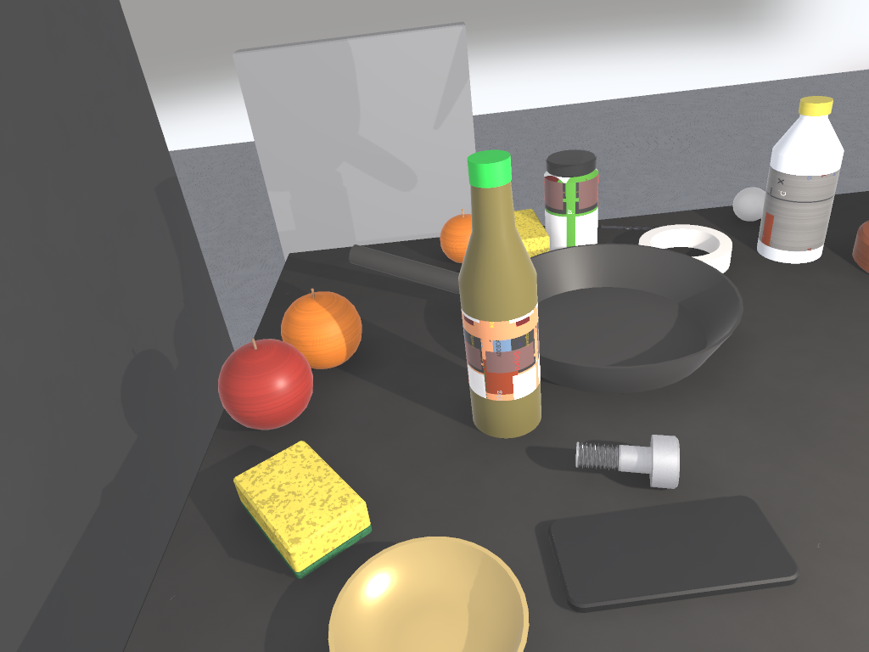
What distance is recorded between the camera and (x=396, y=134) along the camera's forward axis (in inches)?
78.36

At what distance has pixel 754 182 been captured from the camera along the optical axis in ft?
10.598

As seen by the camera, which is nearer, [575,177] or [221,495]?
[221,495]

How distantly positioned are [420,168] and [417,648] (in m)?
1.787

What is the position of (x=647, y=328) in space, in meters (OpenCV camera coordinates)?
(0.214, 0.003, 0.658)

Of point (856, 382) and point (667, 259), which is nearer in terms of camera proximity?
point (856, 382)

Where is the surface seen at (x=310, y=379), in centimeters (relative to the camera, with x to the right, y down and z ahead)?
(-11.1, 4.8, 58.4)

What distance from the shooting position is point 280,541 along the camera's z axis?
17.57 inches

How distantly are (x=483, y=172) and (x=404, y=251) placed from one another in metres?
0.447

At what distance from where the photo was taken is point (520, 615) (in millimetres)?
385

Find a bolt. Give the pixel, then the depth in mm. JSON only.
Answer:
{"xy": [638, 459], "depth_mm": 478}

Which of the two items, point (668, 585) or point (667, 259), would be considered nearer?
point (668, 585)

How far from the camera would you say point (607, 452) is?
0.488 m

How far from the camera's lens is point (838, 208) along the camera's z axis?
2.791 ft

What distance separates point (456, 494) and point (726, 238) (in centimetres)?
47.4

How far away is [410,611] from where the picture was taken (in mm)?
417

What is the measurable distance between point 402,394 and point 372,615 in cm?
23.7

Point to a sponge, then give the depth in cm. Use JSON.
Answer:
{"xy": [303, 508], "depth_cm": 46.7}

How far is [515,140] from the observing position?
4.256 meters
